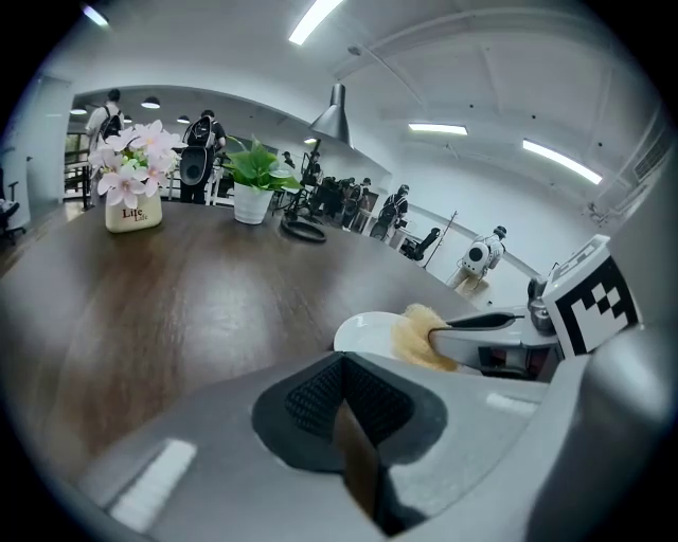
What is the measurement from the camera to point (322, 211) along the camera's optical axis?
11.468 feet

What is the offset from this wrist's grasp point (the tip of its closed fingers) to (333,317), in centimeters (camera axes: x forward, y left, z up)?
(9.5, 1.8, -0.3)

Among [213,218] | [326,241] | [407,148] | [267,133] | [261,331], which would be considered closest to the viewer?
[261,331]

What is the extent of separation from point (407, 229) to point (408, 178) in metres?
1.482

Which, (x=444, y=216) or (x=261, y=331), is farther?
(x=444, y=216)

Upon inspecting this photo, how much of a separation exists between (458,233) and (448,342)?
13.157ft

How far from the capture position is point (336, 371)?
0.093 m

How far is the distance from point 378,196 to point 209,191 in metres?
4.304

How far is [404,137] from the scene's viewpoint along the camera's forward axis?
3458 millimetres

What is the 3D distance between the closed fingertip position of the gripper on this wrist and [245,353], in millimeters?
92

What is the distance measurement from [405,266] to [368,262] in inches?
8.63

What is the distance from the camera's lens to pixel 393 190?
418.1 cm

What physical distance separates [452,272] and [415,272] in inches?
137.51

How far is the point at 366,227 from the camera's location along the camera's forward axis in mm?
4541

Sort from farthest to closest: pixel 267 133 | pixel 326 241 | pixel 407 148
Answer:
pixel 407 148 > pixel 267 133 > pixel 326 241

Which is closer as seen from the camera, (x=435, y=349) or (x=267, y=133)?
(x=435, y=349)

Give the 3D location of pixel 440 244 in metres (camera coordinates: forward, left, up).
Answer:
(3.381, -2.335, 0.707)

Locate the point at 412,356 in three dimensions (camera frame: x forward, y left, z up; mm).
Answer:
(159, -80, -92)

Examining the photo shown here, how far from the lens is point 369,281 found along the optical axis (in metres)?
0.349

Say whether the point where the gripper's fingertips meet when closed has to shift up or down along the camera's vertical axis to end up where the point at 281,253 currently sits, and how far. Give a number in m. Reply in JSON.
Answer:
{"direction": "up", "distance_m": 0.094}

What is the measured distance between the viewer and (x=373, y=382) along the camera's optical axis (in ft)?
0.240

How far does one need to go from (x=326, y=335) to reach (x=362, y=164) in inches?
200.97

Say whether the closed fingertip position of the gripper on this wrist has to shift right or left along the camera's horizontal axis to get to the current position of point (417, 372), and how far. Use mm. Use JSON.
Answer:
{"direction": "right", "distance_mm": 31}

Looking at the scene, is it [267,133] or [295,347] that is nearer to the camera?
[295,347]

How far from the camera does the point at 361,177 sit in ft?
14.013

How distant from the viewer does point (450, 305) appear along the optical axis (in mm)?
424

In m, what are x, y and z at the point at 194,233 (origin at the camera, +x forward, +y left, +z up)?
(0.235, 0.276, 0.077)
